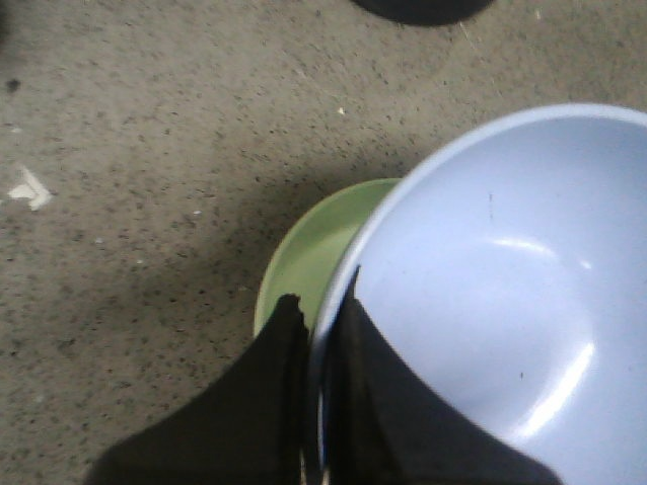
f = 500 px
i need the depth for the point at (x=387, y=146)
Tell me briefly.
Maybe 0.286 meters.
Which is the more faraway one, the point at (x=172, y=21) or the point at (x=300, y=233)? Tell me briefly.
The farther one is the point at (x=172, y=21).
What distance separates the point at (x=249, y=411) from the camera? Tell me briefly.
It's about 0.067 meters away.
The point at (x=496, y=279) and the point at (x=181, y=177): how much farther off is the second one? Tell me briefly.
0.099 meters behind.
For this image, determine the depth of the point at (x=190, y=289). Tell me briefly.
About 0.243 meters.
